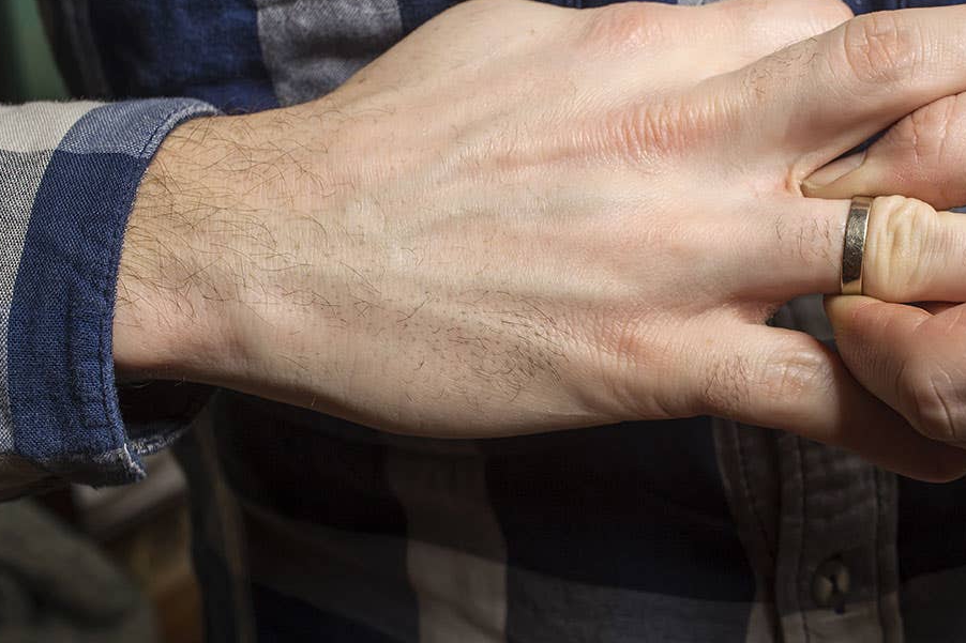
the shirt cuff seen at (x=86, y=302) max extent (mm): 85
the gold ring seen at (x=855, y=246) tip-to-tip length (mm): 21
